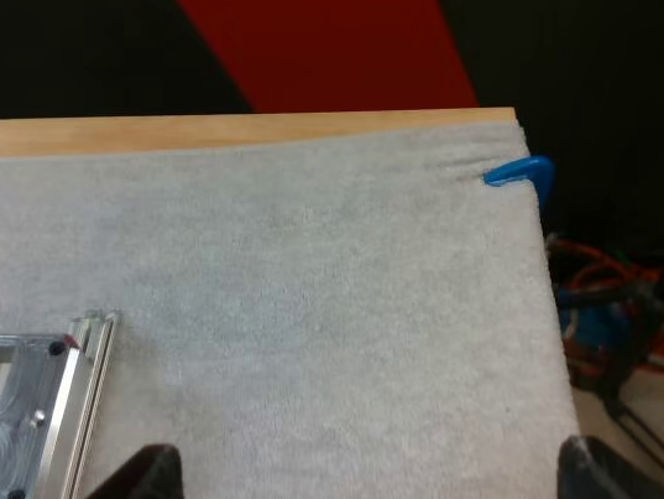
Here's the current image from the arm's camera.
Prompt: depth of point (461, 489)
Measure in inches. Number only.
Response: 18.6

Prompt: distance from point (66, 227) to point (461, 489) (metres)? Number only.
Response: 0.362

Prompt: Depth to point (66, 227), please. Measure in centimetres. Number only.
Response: 60.1

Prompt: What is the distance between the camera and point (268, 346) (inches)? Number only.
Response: 21.0

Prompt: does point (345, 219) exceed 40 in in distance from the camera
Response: no

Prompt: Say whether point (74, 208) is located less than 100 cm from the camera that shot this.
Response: yes

